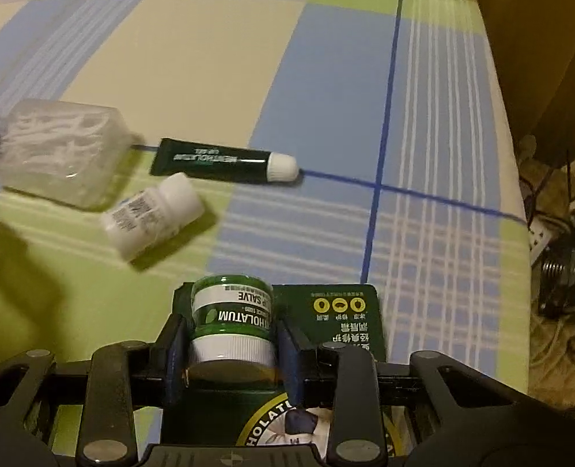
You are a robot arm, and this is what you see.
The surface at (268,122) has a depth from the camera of 25.6 cm.
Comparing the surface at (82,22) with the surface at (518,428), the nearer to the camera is the surface at (518,428).
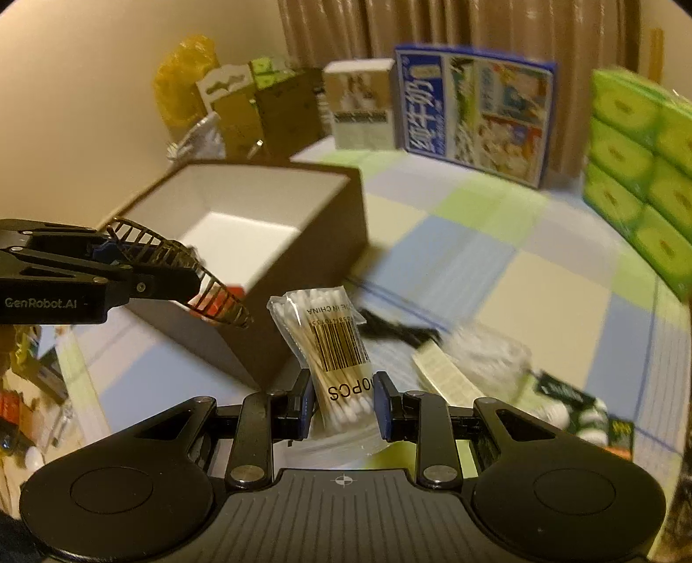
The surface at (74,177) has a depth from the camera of 116.1 cm.
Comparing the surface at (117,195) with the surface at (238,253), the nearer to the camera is the surface at (238,253).
